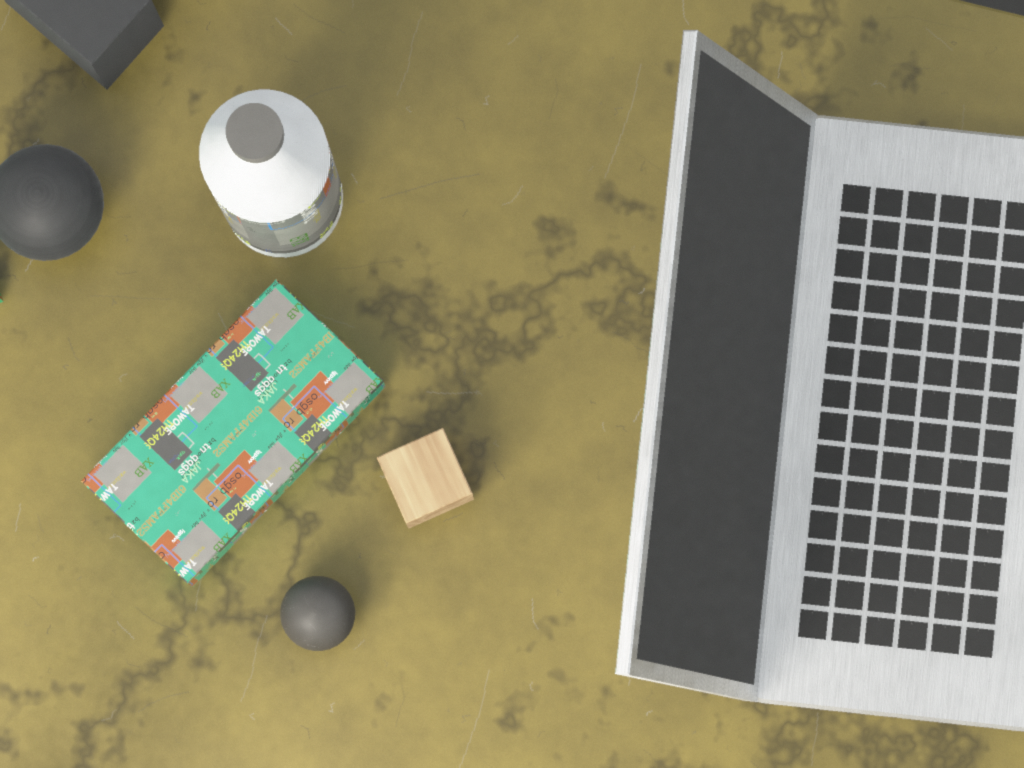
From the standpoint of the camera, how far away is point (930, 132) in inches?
83.52

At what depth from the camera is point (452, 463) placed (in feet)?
6.800

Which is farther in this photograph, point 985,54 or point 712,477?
point 985,54

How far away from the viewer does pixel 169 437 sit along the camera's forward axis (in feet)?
6.827

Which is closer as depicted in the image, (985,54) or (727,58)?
(727,58)

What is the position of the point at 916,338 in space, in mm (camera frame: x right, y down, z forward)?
(233, -26, 2107)

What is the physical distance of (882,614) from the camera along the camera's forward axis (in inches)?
82.28

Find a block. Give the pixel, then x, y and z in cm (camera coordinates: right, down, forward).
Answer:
[425, 478], at (-4.9, 5.3, 207.2)

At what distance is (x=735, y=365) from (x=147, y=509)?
0.345m

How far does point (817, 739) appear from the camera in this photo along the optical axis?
6.870 ft

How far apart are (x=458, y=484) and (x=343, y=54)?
10.56 inches

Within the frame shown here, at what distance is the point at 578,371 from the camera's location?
2.119m

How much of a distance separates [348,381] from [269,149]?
0.208 m

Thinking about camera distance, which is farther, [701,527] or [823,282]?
[823,282]

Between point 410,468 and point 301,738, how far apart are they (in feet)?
0.555

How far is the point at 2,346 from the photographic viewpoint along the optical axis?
6.969 feet

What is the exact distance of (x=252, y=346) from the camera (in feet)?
6.845

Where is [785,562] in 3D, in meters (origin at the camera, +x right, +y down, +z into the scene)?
(0.156, 0.102, 2.094)
